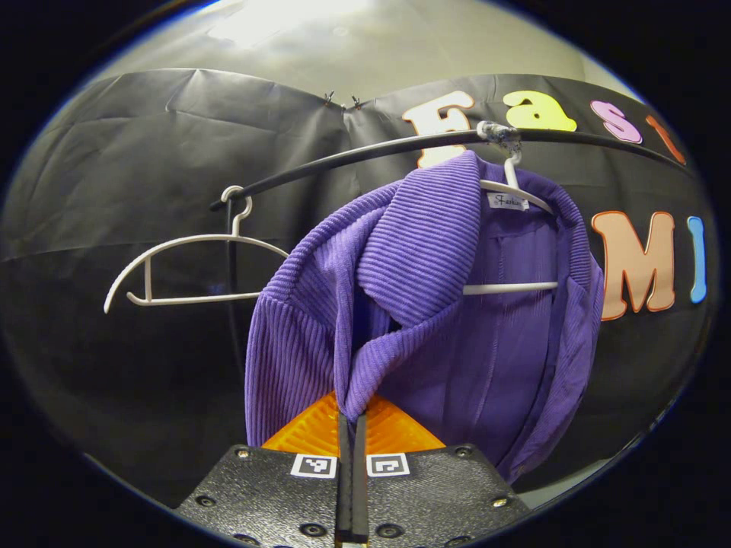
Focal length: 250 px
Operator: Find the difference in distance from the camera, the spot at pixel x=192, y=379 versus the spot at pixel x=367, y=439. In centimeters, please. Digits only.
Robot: 29.2
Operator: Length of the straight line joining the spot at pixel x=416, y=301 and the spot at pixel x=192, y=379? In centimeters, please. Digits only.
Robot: 52.7
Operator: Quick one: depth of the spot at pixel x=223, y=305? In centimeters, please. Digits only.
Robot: 43.1
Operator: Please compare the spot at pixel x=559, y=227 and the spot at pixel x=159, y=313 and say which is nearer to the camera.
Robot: spot at pixel x=559, y=227
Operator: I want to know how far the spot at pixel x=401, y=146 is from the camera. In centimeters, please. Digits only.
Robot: 20.9
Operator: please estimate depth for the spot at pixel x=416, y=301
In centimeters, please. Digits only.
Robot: 10.8
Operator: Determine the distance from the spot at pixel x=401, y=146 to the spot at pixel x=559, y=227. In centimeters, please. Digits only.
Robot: 17.7
